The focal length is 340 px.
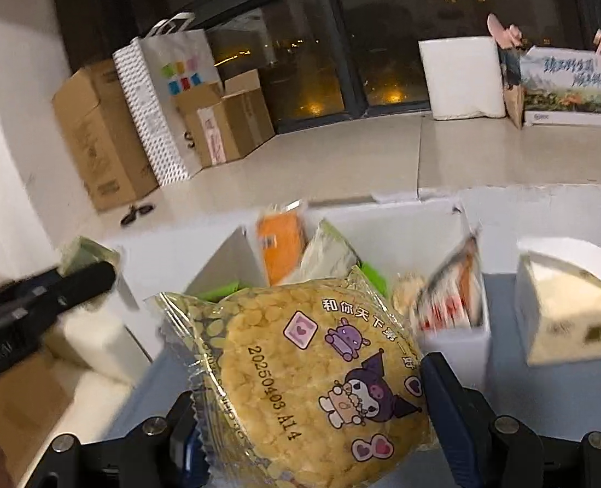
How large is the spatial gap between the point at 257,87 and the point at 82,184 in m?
0.588

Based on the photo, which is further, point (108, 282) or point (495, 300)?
point (495, 300)

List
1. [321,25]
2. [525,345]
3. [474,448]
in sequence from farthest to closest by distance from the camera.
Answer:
1. [321,25]
2. [525,345]
3. [474,448]

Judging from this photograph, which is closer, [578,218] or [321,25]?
[578,218]

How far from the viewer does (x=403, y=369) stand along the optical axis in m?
0.104

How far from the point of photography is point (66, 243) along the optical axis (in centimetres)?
76.2

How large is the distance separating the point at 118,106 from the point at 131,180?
19.6 cm

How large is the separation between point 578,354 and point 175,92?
3.104 ft

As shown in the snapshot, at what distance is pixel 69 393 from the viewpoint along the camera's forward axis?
2.522 ft

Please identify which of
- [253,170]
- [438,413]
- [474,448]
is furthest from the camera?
[253,170]

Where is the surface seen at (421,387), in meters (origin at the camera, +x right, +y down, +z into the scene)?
(0.040, 0.048, 0.100)

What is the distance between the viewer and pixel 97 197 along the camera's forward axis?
849 millimetres

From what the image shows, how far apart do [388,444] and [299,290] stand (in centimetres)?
6.3

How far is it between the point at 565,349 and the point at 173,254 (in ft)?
1.919

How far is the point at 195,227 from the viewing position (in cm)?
51.4

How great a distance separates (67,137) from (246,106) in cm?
53.3

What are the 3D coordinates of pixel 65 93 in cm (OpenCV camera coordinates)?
(-63.4, -41.4, 67.4)

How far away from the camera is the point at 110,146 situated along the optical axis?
72.5cm

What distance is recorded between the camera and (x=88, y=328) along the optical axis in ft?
2.651

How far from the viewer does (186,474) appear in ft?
0.199

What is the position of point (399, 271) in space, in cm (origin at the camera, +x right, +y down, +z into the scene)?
(12.4, 3.4, 40.9)

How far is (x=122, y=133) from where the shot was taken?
0.731 meters

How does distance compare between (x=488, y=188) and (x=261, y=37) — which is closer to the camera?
(x=488, y=188)
